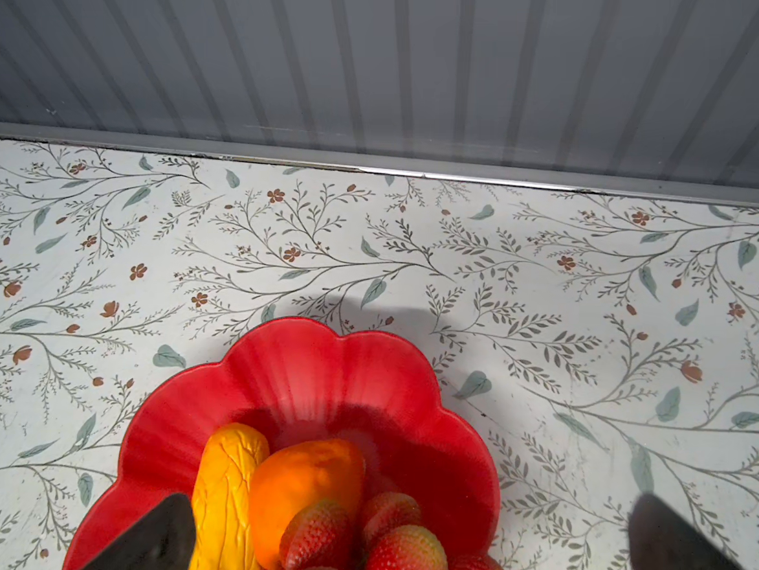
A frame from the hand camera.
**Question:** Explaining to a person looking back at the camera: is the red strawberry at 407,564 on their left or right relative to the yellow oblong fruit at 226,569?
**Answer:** Left

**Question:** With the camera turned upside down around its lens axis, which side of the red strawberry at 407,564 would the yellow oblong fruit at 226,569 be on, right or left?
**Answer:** Right

